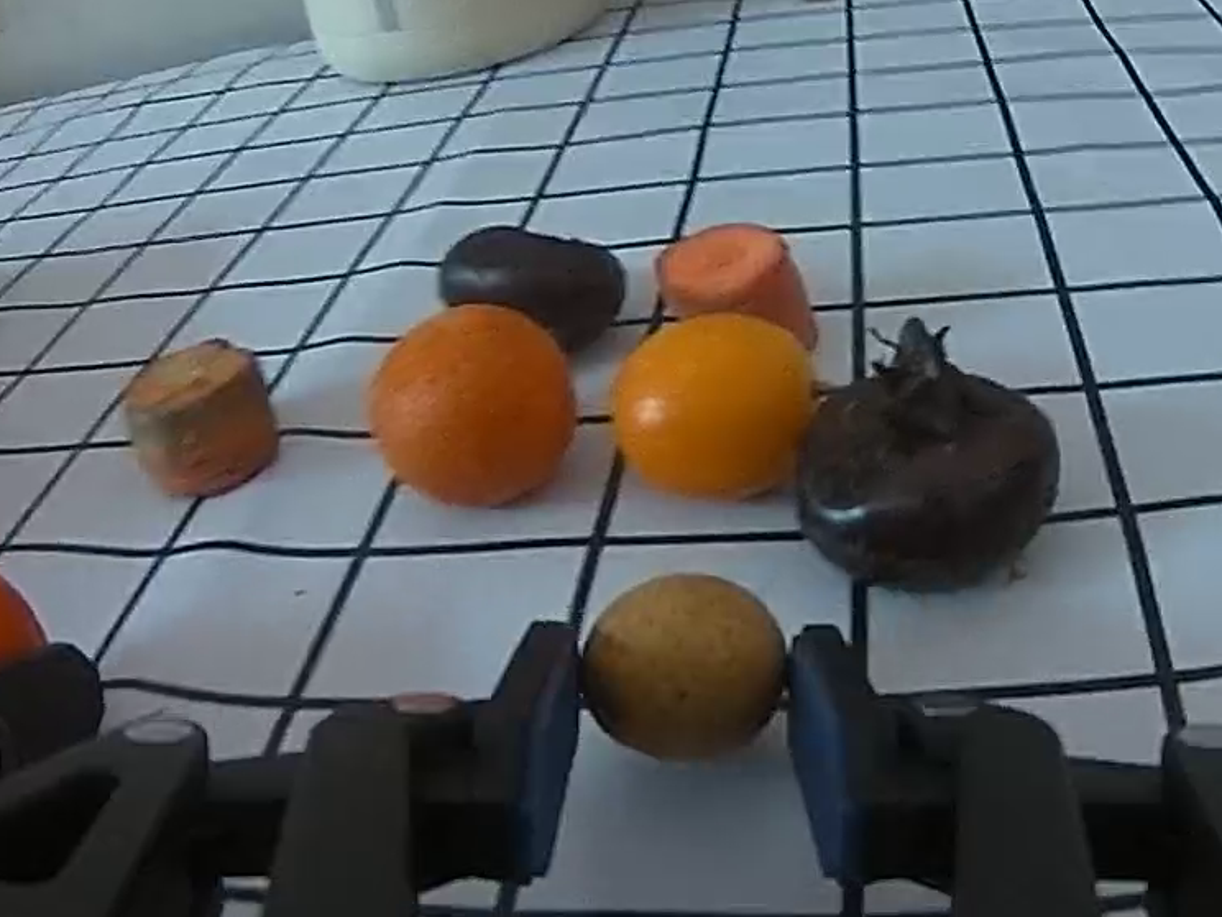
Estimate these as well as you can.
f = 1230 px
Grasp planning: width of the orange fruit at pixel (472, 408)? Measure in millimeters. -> 38 mm.
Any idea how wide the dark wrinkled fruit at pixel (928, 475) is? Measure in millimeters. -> 40 mm.
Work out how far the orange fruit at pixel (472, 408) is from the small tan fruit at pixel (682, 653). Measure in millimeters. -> 95 mm.
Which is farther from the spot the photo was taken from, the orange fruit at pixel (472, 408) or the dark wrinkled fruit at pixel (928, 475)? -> The orange fruit.
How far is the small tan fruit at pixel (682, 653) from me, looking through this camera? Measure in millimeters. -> 133 mm.
